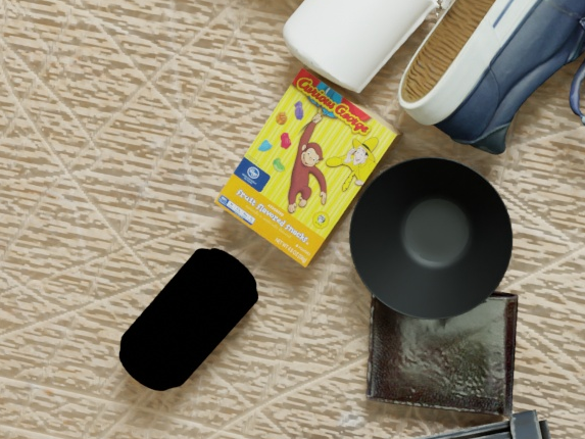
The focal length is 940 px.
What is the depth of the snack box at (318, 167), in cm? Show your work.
Endpoints: (350, 100), (259, 235)
Actual size ~ 12.8 cm
Size in the image = sqrt((350 - 259)**2 + (235 - 100)**2) = 163 px
Depth = focal length * actual size / size in the image = 940 * 12.8 / 163 = 73.8 cm
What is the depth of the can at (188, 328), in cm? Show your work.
Endpoints: (238, 260), (134, 379)
Actual size ~ 12.8 cm
Size in the image = sqrt((238 - 134)**2 + (379 - 260)**2) = 158 px
Depth = focal length * actual size / size in the image = 940 * 12.8 / 158 = 76.2 cm
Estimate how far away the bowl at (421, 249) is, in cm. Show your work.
Endpoints: (348, 236), (513, 236)
Actual size ~ 12.8 cm
Size in the image = 513 - 348 = 165 px
Depth = focal length * actual size / size in the image = 940 * 12.8 / 165 = 72.9 cm
